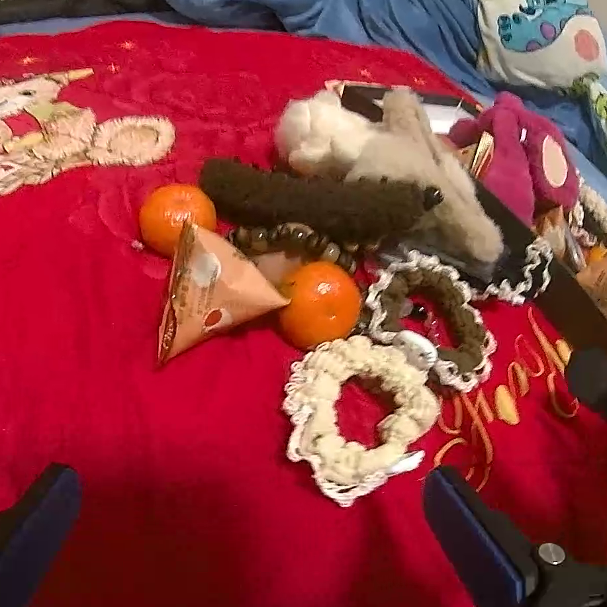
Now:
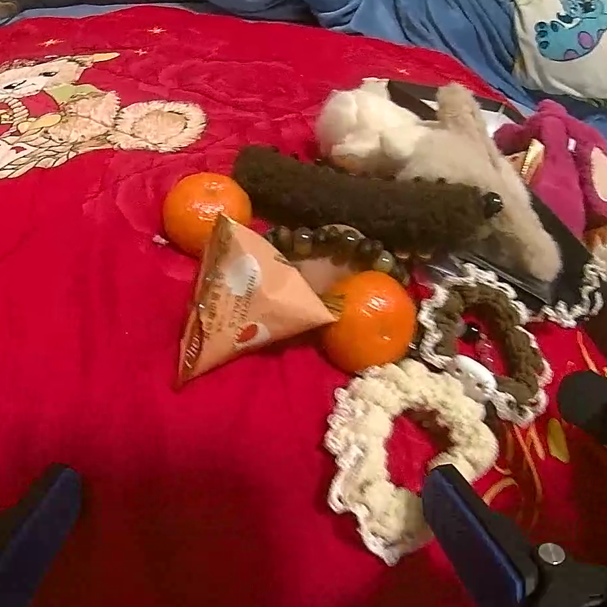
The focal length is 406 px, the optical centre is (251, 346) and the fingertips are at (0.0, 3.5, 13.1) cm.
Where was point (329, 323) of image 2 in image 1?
[283, 306]
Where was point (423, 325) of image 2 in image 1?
[369, 306]
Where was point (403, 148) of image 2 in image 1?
[351, 152]
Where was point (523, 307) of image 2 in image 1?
[467, 286]
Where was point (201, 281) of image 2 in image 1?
[173, 277]
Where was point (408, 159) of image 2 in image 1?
[354, 162]
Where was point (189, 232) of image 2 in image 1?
[163, 236]
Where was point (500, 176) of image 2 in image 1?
[442, 171]
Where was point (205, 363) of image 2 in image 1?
[179, 345]
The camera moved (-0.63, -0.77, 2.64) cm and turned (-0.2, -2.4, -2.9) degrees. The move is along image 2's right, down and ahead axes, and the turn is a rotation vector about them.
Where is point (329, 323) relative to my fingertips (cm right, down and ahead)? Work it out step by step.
In image 1: (283, 306)
Lens distortion: small
Without the rotation = (283, 306) rotated by (0.2, 2.4, 2.9) degrees = (302, 307)
Shift in x = 302 − 329 = -27 px
Pixels from centre = 302 − 251 = 51 px
Depth = (focal length × move right − pixels from centre × move ahead) ÷ shift = (406 × (-0.63) − 51 × 2.64) ÷ (-27) = (-255.78 − 134.64) ÷ (-27) = -390.42 ÷ (-27) = 14.5 cm
Right of the camera = (x − centre x) × depth ÷ focal length = (329 − 251) × 14.5 ÷ 406 = 2.8 cm
Down from the camera = (y − centre y) × depth ÷ focal length = (323 − 346) × 14.5 ÷ 406 = -0.8 cm
Offset = (right, down, depth) − fingertips = (2.8, -0.8, 14.5) − (0.0, 3.5, 13.1) = (2.8, -4.3, 1.4) cm
Between the fingers? no
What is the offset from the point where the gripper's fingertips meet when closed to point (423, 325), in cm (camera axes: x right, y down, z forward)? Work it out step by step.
In image 1: (369, 306)
Lens distortion: too large to triangulate
Depth by eye ≈ 15.9 cm
Right of the camera ≈ 7.2 cm
Down from the camera ≈ -0.9 cm
Offset = (right, down, depth) − fingertips = (7.2, -0.9, 15.9) − (0.0, 3.5, 13.1) = (7.2, -4.4, 2.8) cm
Between the fingers? no
